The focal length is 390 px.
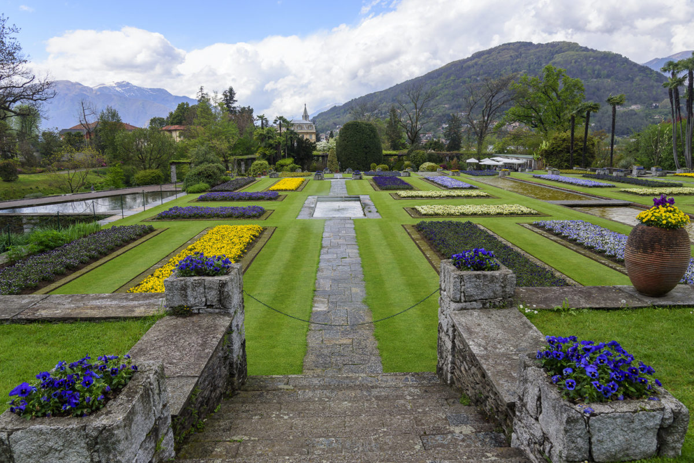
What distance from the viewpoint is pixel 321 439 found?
3.49 m

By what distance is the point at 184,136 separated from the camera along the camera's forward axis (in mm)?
60188

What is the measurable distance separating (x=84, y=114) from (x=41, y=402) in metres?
52.4

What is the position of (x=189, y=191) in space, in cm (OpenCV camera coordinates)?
(-1107, -285, 2750)

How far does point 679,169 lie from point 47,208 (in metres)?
51.7

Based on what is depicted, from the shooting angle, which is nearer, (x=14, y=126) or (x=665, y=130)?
(x=665, y=130)

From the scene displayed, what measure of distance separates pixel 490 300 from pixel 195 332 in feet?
12.6

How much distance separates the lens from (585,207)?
20203 millimetres

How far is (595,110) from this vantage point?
3916cm

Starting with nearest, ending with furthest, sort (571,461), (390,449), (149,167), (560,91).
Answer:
(571,461)
(390,449)
(149,167)
(560,91)

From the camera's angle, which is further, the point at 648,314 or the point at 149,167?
the point at 149,167

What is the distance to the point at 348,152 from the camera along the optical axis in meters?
43.1

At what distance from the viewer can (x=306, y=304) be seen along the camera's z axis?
848cm

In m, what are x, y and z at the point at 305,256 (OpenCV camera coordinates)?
(-1.29, 0.78, 11.97)

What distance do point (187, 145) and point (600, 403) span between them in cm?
5484

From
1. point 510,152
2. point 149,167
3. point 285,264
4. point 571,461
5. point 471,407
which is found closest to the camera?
point 571,461

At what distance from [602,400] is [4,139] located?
47.1 meters

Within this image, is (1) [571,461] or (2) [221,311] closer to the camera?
(1) [571,461]

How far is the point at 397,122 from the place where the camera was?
2351 inches

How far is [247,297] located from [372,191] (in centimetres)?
1904

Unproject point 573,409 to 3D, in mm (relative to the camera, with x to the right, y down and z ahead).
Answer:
(1487, 1167, 2557)

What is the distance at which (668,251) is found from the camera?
6.25 metres

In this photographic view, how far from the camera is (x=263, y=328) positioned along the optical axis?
7.35 m
